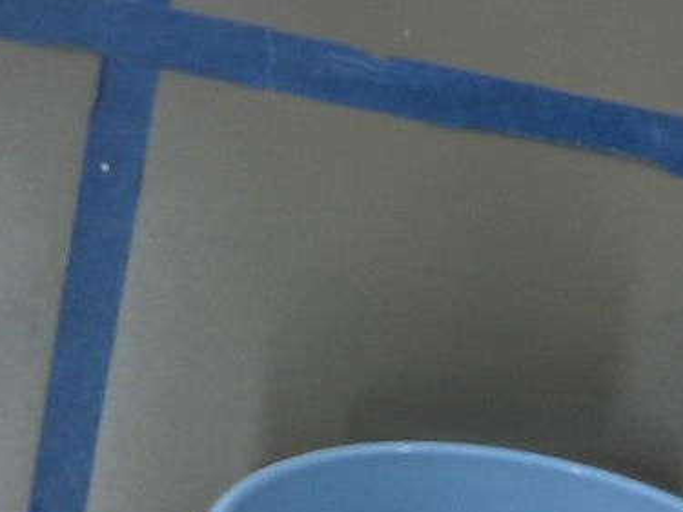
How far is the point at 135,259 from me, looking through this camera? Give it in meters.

Roughly 0.156 meters.

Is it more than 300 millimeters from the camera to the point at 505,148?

nope

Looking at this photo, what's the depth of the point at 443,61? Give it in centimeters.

Estimated at 14.8 centimeters.

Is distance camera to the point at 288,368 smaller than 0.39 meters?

yep

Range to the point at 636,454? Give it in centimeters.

Close to 15.5 centimeters.

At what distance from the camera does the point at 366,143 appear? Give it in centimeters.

Somewhere near 15.1 centimeters.

